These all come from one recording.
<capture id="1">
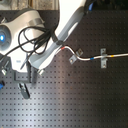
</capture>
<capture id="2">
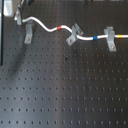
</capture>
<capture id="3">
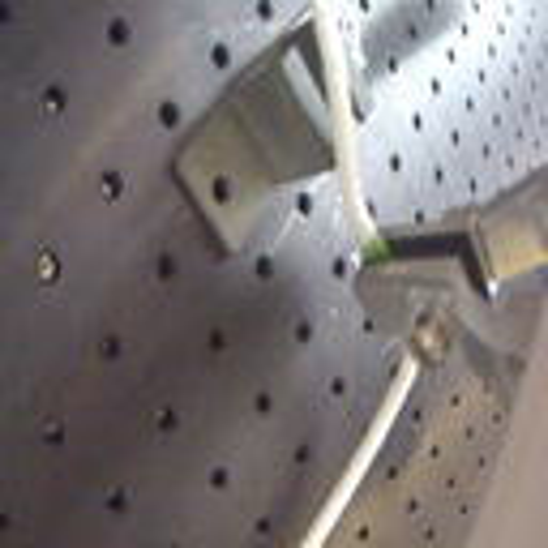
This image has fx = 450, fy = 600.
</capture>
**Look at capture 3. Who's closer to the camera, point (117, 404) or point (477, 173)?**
point (117, 404)

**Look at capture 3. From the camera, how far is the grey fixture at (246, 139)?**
~5.6 in

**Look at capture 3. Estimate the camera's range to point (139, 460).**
~5.0 in

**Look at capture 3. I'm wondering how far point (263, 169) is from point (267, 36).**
~1.5 in

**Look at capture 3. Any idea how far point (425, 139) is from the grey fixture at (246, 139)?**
~4.0 in

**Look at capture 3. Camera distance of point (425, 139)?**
~8.0 in

